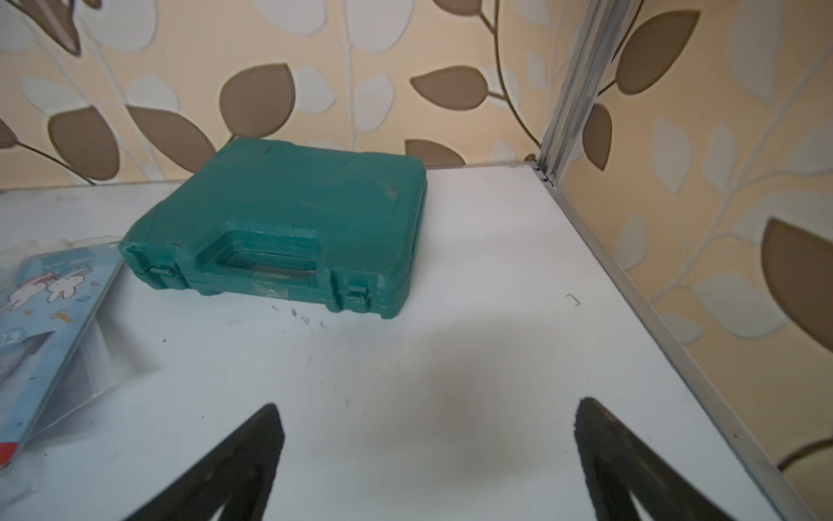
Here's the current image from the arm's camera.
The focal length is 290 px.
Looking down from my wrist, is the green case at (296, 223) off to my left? Yes.
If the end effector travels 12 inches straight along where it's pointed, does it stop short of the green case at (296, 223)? No.
